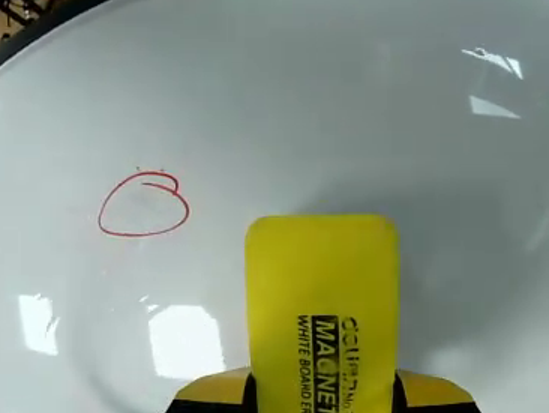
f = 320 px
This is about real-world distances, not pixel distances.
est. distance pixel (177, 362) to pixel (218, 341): 3 centimeters
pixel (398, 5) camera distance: 14 centimeters
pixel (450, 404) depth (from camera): 6 centimeters
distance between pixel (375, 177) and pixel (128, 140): 13 centimeters
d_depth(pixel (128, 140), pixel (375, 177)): 3 centimeters
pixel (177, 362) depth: 14 centimeters
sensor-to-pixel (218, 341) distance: 14 centimeters
